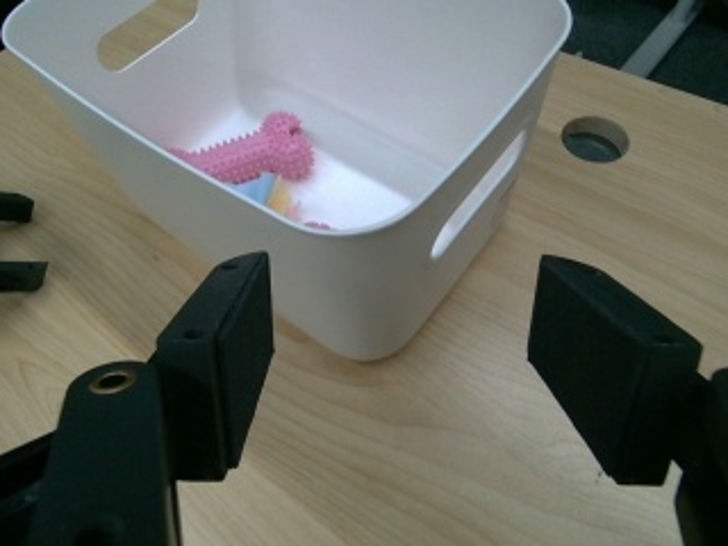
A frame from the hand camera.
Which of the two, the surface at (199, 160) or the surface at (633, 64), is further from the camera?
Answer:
The farther one is the surface at (633, 64).
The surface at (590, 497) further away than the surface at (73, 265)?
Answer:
No.
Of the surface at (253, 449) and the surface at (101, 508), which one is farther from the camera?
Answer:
The surface at (253, 449) sits farther back.
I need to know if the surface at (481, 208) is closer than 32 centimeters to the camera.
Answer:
Yes.
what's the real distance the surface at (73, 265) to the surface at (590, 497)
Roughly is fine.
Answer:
I'd say 36 centimeters.
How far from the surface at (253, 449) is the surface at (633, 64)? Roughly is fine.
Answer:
Somewhere around 146 centimeters.
